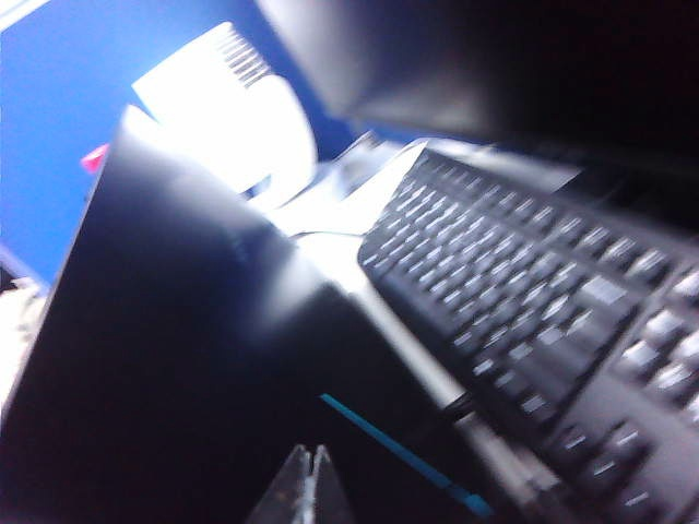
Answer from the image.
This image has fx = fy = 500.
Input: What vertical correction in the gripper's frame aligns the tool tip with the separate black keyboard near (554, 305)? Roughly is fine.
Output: down 10 centimetres
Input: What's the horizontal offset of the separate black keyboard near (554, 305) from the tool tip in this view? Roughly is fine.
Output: right 13 centimetres
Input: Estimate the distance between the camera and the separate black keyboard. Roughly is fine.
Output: 30 centimetres
